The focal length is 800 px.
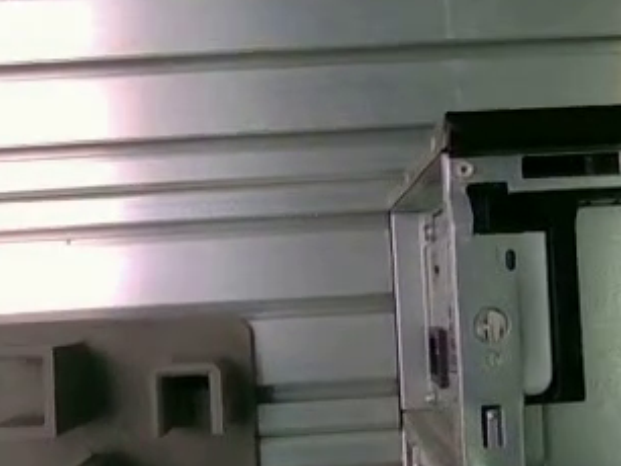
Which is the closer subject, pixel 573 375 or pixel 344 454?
pixel 573 375

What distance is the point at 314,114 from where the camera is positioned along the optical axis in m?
0.386

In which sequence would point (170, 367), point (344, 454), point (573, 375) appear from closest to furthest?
point (573, 375) < point (170, 367) < point (344, 454)

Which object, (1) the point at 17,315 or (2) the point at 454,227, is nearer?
(2) the point at 454,227

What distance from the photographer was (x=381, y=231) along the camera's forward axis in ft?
1.251

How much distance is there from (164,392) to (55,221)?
104 millimetres

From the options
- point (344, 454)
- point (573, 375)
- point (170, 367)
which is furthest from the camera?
point (344, 454)

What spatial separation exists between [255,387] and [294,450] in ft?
0.113

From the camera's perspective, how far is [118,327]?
0.374 m

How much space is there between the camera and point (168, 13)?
1.283 feet

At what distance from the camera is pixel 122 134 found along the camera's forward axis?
0.386 m

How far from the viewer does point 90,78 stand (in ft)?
1.276

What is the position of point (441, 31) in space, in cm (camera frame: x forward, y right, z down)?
(38.9, 6.4, -9.7)

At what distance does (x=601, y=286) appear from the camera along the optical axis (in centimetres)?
22.0

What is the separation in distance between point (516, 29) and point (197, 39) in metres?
0.154

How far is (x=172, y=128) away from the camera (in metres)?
0.386

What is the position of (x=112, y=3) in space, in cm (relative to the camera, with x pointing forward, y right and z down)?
(39.2, -9.5, -11.0)

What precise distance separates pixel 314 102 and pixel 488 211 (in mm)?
189

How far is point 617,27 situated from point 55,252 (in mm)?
292

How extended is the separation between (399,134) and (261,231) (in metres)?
0.080

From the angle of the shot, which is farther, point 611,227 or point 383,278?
point 383,278

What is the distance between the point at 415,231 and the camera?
1.213ft

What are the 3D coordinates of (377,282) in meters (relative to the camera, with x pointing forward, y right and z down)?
(0.379, 0.032, 0.024)
